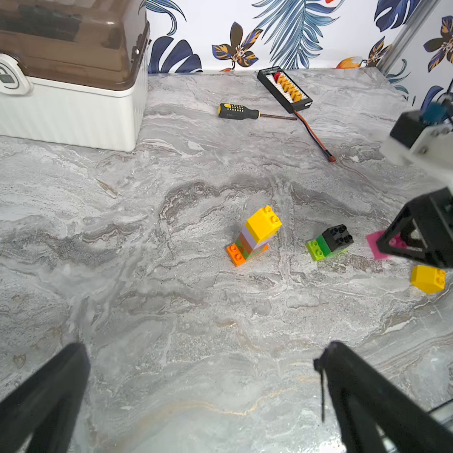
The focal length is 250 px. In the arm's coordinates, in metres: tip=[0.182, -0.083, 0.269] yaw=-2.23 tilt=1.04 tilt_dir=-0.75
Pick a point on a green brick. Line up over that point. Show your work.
Green brick: at (319, 239)
Going straight down, the gripper lands at: (175, 378)
Offset right in the picture: about 0.223 m
Offset up in the picture: about 0.182 m
Picture right, in the arm's axes = (cos(yaw), sin(yaw)) = (cos(-2.23), sin(-2.23)) = (-0.612, -0.790)
Picture up, in the arm's axes = (-sin(yaw), cos(yaw)) = (0.790, -0.612)
Move = offset right * picture right + offset up * picture up = 0.223 * (-0.612, -0.790) + 0.182 * (0.790, -0.612) = (0.007, -0.288) m
Target = tip + move = (0.182, -0.083) + (0.007, -0.288) = (0.189, -0.371) m
Distance to move = sqrt(0.007^2 + (-0.288)^2) = 0.288 m
Lined up before moving (within 0.02 m)? 0.288 >= 0.02, so no
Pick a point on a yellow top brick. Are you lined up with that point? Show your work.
Yellow top brick: at (264, 224)
Going straight down, the gripper lands at: (175, 378)
Offset right in the picture: about 0.102 m
Offset up in the picture: about 0.161 m
Picture right, in the arm's axes = (cos(yaw), sin(yaw)) = (cos(-2.23), sin(-2.23)) = (-0.612, -0.790)
Picture up, in the arm's axes = (-sin(yaw), cos(yaw)) = (0.790, -0.612)
Move = offset right * picture right + offset up * picture up = 0.102 * (-0.612, -0.790) + 0.161 * (0.790, -0.612) = (0.065, -0.179) m
Target = tip + move = (0.182, -0.083) + (0.065, -0.179) = (0.247, -0.262) m
Distance to move = sqrt(0.065^2 + (-0.179)^2) = 0.190 m
Lined up (within 0.02 m)? 0.190 >= 0.02, so no
